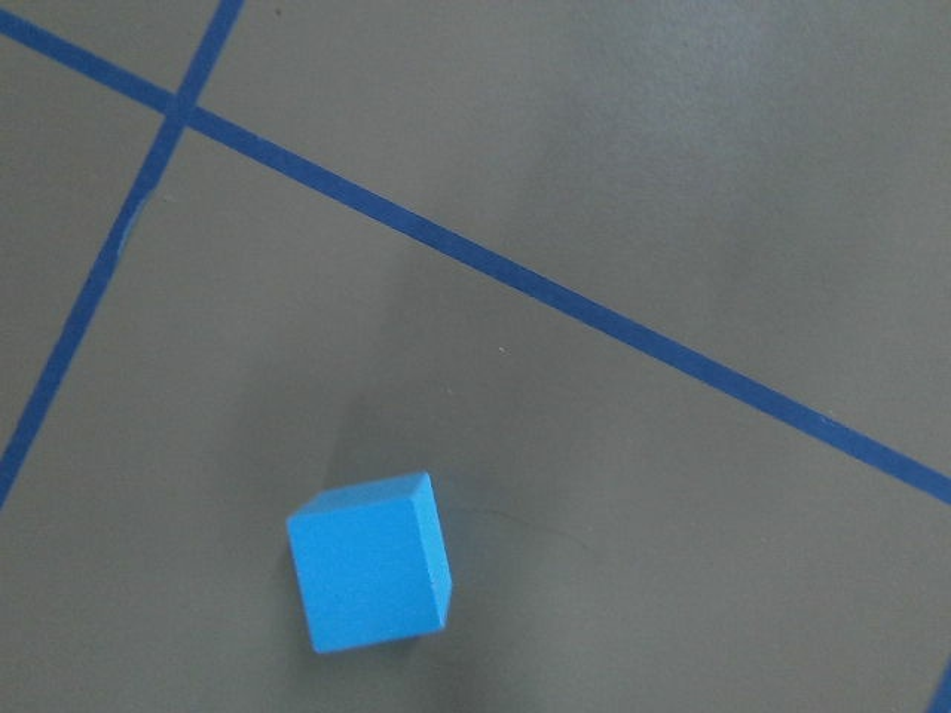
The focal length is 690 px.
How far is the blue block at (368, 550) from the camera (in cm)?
27.0
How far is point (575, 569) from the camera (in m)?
0.300
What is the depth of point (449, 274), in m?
0.301
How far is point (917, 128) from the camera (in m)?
0.295
